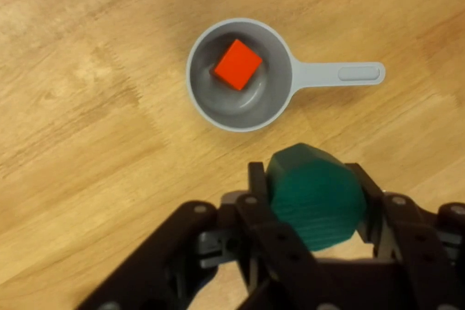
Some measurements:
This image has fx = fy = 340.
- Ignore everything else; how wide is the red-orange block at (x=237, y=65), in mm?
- Just about 29 millimetres.
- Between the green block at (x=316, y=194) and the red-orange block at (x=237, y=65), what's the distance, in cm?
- It's about 17.2 centimetres.
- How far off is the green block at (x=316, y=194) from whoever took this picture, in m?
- Close to 0.134 metres.
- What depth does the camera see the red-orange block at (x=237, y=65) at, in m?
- Depth: 0.279 metres.
